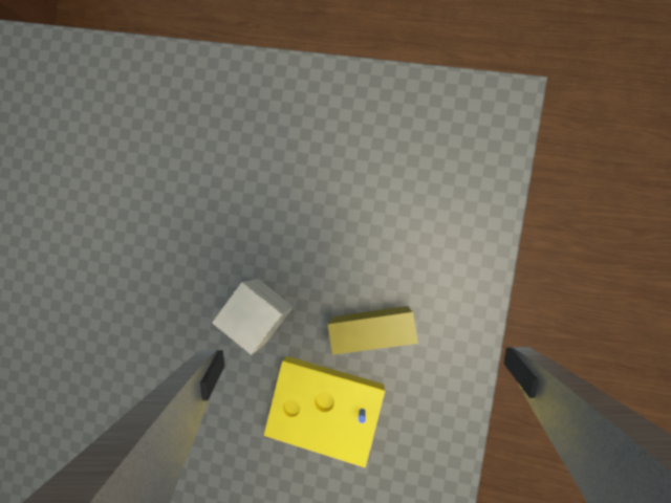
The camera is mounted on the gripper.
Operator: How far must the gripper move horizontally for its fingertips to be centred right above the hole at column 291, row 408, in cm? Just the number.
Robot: 14
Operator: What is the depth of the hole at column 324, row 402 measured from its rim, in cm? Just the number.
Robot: 1
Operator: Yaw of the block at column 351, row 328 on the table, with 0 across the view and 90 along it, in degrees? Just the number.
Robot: 9
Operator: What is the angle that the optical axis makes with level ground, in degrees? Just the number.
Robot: 84
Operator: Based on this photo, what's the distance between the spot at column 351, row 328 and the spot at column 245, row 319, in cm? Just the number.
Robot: 10
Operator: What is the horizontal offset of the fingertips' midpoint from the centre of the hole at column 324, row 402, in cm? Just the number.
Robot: 12
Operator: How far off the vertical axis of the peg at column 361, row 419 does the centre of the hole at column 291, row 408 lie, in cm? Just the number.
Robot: 7
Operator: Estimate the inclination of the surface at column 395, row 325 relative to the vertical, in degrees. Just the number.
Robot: 90
